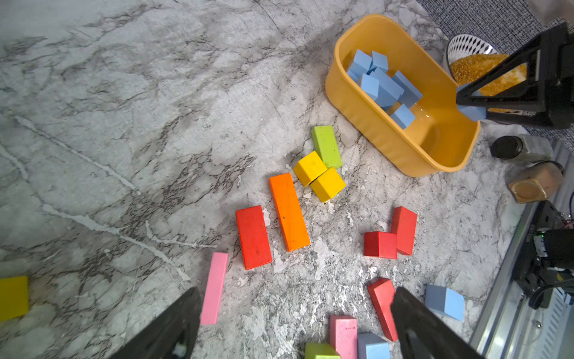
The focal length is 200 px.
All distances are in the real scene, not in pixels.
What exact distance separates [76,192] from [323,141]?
0.28 metres

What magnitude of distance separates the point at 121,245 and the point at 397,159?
1.166ft

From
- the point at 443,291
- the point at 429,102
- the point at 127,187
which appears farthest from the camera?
the point at 429,102

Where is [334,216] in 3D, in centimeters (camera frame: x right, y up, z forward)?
(5.6, -4.3, 27.1)

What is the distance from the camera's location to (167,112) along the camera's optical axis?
0.25m

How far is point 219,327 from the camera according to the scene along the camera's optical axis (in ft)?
0.67

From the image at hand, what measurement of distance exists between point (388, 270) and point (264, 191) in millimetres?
194

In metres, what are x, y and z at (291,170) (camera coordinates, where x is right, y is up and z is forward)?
(-0.003, 0.015, 0.272)

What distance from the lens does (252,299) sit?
22.0cm

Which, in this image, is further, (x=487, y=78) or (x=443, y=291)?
(x=443, y=291)

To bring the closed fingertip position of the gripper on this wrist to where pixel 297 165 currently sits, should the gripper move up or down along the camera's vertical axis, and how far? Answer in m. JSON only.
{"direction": "up", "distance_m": 0.070}

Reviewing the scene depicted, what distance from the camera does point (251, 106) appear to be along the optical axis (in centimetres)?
28.0

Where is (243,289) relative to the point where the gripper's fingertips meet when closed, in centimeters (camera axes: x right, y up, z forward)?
(-5.4, -5.9, 12.5)

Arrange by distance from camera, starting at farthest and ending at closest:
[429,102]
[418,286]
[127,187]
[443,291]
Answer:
[429,102]
[418,286]
[443,291]
[127,187]

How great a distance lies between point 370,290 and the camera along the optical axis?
9.93 inches

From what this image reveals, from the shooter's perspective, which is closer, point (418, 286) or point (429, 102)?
point (418, 286)

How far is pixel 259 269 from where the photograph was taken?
0.754ft

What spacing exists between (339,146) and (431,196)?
17.2cm

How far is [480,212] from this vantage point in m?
0.35

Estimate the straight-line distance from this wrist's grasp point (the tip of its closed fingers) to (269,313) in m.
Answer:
0.15

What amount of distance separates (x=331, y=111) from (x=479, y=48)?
401 mm

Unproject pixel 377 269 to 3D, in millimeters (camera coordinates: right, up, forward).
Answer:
(113, -109, 269)

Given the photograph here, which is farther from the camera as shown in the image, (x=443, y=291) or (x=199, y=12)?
(x=199, y=12)

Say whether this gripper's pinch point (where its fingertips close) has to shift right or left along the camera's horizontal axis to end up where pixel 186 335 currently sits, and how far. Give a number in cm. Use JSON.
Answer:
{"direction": "left", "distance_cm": 4.6}

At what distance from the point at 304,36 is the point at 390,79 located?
0.522 ft

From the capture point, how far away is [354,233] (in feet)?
0.90

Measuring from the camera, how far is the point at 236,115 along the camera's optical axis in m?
0.27
